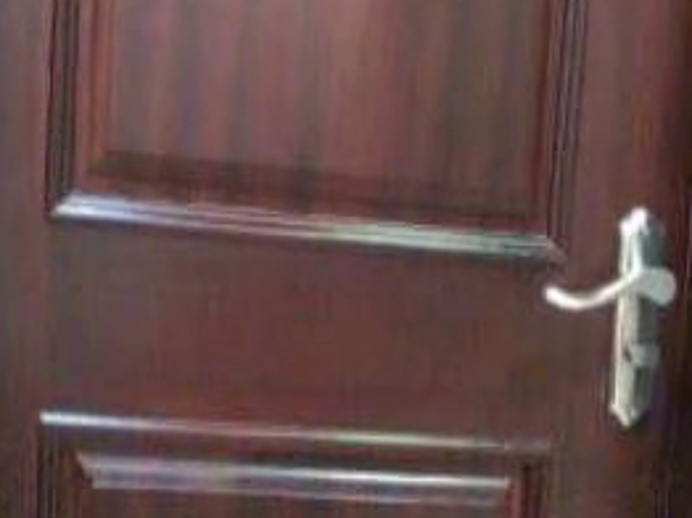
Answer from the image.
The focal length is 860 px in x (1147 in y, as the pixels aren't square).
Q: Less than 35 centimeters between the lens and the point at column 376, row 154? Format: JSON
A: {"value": false}
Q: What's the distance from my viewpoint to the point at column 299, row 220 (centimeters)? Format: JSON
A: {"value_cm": 74.1}
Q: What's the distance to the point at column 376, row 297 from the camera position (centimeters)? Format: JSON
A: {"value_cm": 75.3}
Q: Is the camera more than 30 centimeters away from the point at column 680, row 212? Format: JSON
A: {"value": true}
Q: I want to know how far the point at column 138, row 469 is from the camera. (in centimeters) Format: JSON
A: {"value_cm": 73.3}
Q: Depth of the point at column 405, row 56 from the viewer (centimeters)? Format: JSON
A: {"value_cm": 74.6}
